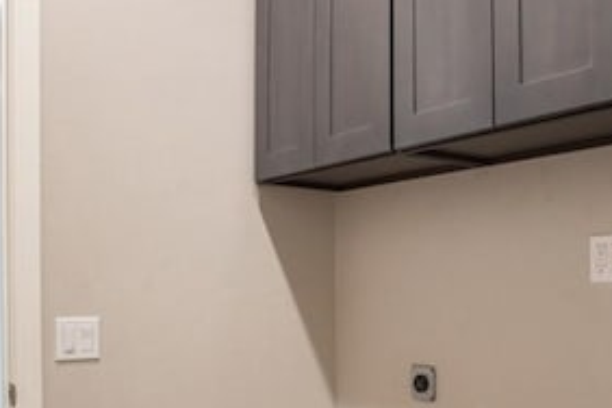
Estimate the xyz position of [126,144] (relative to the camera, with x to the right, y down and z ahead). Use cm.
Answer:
(-49, -16, 226)

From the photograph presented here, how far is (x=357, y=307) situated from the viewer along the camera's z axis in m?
2.47

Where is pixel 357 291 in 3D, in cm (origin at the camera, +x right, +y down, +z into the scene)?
(17, 29, 248)

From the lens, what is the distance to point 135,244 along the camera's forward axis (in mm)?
2235

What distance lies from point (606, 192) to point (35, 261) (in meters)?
1.46

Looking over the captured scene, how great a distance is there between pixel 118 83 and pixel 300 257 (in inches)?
29.3

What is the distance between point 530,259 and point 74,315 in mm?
1223

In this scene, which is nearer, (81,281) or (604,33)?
(604,33)

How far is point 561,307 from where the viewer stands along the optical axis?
5.85 ft

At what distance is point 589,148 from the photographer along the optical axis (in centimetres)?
176

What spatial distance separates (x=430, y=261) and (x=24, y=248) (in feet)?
3.56

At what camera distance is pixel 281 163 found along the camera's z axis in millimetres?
2298

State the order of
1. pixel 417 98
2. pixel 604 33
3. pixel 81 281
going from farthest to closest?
pixel 81 281, pixel 417 98, pixel 604 33

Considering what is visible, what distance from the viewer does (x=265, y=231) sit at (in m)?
2.45

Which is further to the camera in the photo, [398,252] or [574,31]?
[398,252]

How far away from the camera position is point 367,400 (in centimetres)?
239

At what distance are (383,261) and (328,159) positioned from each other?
452mm

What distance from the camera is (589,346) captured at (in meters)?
1.70

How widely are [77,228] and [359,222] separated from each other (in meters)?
0.85

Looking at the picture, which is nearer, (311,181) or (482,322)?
(482,322)

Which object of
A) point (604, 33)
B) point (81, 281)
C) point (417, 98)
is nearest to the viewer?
point (604, 33)

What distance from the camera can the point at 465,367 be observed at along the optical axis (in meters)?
2.04

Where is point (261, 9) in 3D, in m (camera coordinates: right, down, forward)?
(-0.12, -0.59, 2.46)
